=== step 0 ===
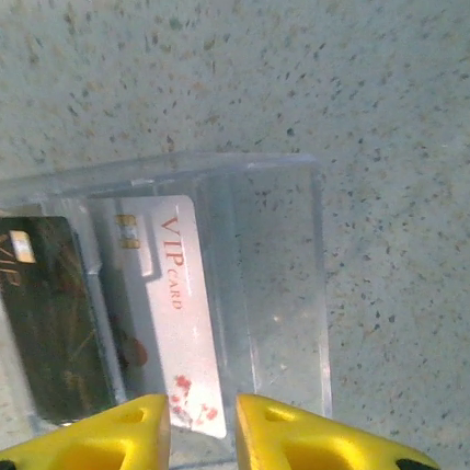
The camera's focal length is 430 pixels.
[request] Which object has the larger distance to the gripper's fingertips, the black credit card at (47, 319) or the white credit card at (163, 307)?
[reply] black credit card
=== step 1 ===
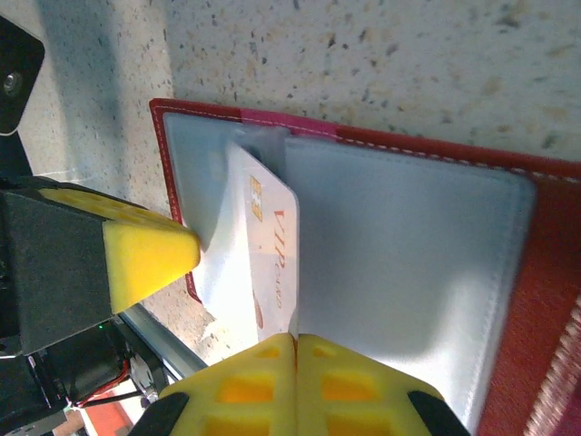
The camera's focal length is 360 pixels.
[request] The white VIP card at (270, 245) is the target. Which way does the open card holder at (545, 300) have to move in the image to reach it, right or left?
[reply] left
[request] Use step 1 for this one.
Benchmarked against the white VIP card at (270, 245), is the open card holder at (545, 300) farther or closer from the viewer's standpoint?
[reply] closer
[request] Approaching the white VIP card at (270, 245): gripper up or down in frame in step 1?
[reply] up
